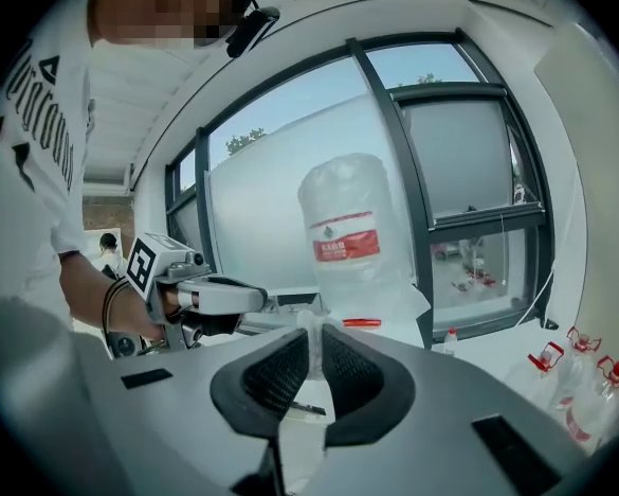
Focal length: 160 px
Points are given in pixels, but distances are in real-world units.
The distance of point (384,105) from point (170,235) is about 260.6 cm.
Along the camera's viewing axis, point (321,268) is 43.6 cm out.
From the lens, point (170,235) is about 175.7 cm away.
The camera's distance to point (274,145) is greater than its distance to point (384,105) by 38.2 cm.
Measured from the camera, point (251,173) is 117.5 cm away.
